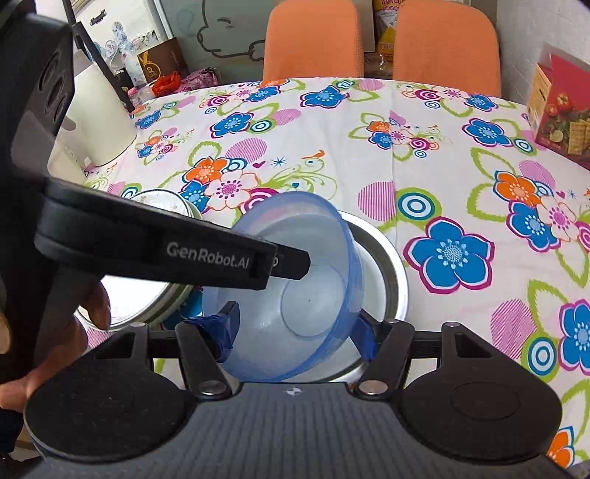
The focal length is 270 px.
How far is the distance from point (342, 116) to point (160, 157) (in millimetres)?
315

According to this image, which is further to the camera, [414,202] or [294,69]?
[294,69]

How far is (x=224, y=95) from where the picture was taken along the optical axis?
1.737ft

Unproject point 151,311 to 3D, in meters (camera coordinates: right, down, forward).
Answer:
(-0.128, 0.064, 0.216)

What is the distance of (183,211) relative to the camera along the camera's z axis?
10.78 inches

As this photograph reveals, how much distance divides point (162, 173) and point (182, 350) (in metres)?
0.396

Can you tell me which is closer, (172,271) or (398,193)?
(172,271)

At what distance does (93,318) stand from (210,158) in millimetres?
336

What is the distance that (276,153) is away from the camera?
364 millimetres

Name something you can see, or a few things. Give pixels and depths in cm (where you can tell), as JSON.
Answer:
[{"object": "white jug", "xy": [99, 121], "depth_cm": 41.2}, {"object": "blue bowl", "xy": [313, 301]}]

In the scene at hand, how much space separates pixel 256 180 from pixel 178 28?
5.708ft

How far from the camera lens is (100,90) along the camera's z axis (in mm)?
383

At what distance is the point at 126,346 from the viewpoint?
73 millimetres

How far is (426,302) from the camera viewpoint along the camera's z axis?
21.0 centimetres

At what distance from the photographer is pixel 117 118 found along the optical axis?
1.474 feet

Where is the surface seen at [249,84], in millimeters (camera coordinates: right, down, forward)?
(-103, -352, 543)

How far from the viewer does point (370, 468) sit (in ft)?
0.107

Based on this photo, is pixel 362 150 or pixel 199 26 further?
pixel 199 26
